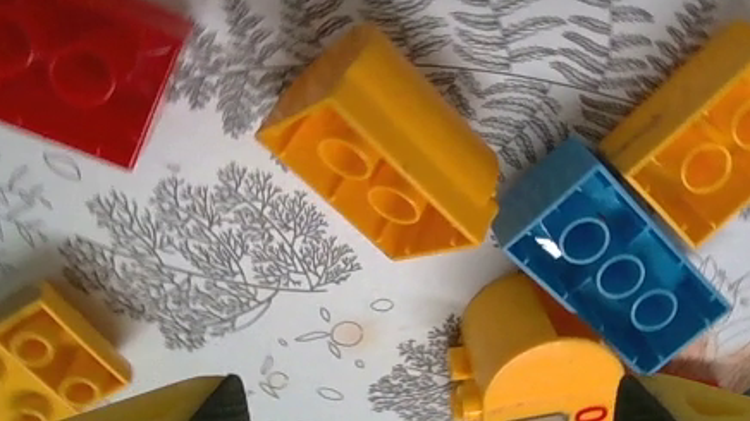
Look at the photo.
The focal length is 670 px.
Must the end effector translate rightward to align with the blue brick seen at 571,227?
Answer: yes
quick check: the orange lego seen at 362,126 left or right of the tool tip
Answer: left
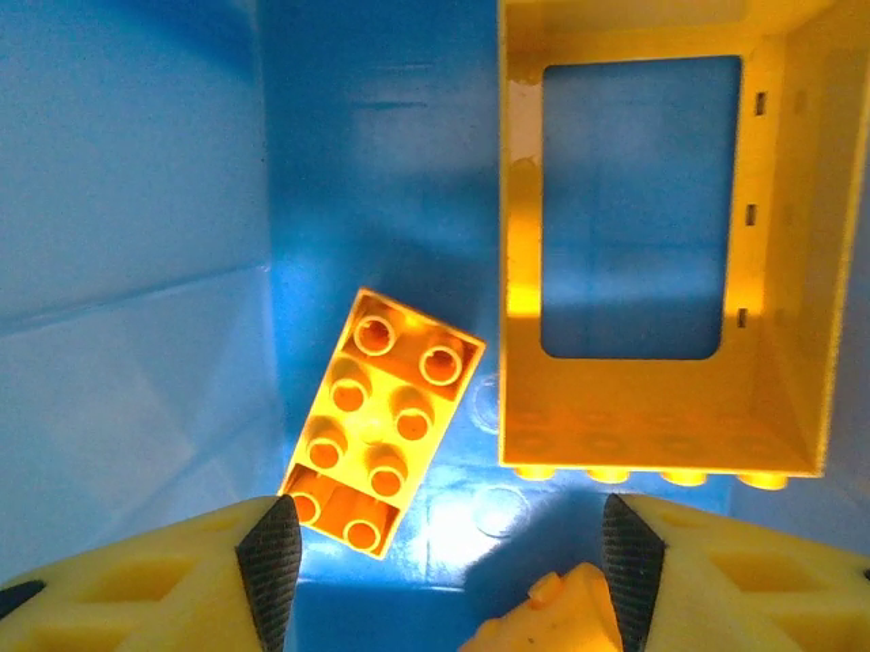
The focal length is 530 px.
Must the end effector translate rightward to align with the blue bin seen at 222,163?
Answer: no
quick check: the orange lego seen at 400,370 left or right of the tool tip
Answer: left
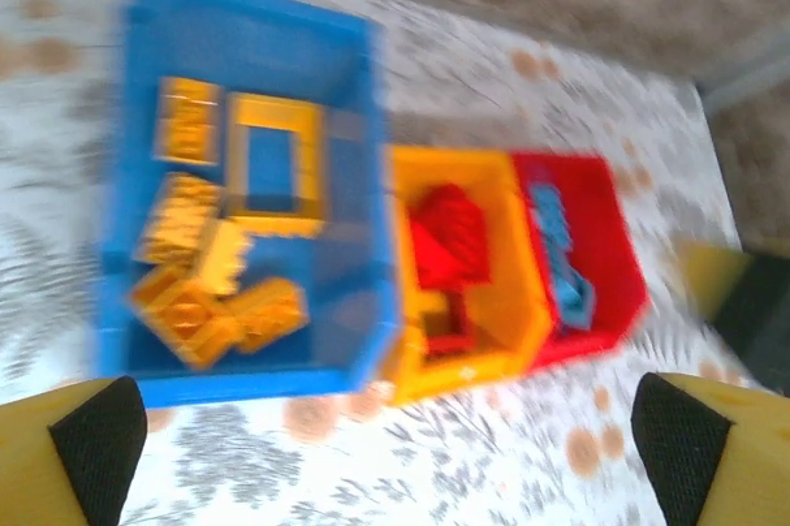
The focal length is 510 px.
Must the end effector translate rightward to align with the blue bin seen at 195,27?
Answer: no
